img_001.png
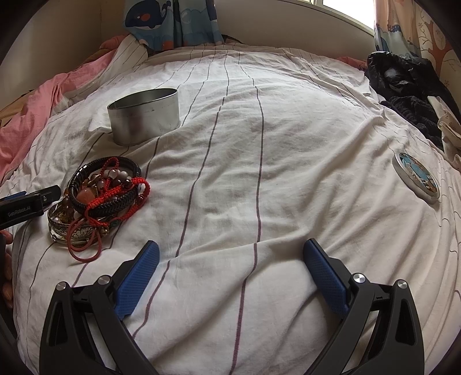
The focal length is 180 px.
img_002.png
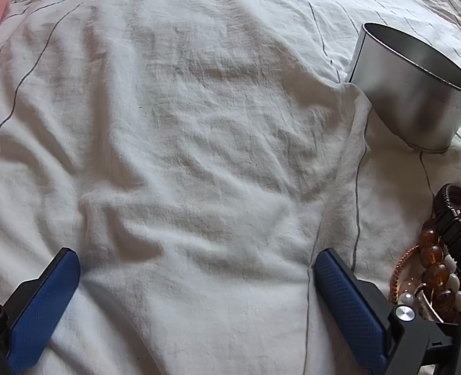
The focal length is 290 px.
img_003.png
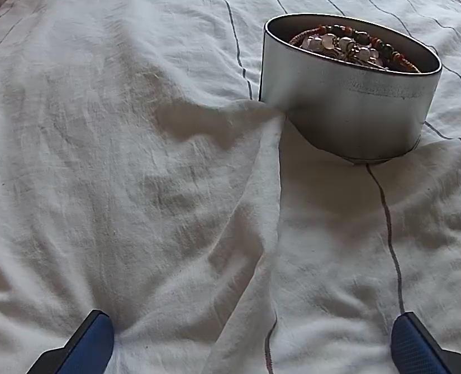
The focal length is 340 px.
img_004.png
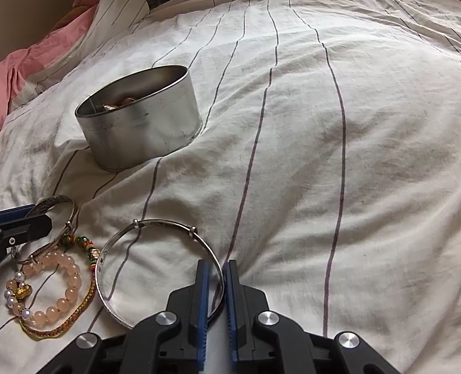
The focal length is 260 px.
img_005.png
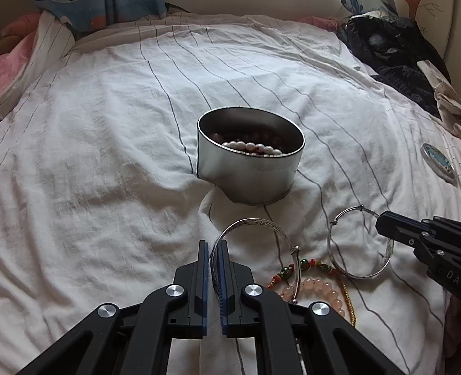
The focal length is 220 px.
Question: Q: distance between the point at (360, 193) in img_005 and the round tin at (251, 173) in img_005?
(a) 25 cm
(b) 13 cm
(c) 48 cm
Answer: b

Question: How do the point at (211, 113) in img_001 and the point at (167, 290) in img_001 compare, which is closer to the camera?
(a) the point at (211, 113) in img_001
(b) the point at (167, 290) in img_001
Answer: b

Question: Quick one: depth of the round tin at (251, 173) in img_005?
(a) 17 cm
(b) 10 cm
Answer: a

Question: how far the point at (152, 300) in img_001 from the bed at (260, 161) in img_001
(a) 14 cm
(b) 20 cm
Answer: a

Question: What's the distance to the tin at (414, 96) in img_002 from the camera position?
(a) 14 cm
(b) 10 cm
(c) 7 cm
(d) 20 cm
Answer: a

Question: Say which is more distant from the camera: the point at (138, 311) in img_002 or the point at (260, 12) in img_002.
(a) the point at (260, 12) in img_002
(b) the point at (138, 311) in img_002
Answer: a

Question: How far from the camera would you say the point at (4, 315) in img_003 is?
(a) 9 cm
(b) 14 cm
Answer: a

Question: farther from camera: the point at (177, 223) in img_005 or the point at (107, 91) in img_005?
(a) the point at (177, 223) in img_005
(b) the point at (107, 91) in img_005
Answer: b

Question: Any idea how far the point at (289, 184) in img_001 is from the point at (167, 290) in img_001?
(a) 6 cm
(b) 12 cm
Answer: b

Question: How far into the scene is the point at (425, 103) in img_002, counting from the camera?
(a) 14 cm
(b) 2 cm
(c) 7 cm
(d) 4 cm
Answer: a

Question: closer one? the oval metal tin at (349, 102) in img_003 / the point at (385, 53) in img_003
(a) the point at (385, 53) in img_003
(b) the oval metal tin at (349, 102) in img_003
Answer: b

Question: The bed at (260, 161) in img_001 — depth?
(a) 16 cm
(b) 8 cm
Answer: a

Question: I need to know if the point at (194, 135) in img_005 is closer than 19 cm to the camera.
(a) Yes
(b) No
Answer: b

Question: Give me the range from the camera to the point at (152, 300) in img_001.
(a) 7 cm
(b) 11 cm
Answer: a

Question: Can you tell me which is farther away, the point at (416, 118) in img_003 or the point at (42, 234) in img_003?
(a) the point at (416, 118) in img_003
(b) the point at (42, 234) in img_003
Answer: a

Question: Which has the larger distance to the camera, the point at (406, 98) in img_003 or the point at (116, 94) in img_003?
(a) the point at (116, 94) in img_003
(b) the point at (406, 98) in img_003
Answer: a

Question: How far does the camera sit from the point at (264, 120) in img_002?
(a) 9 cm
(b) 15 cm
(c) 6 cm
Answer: b

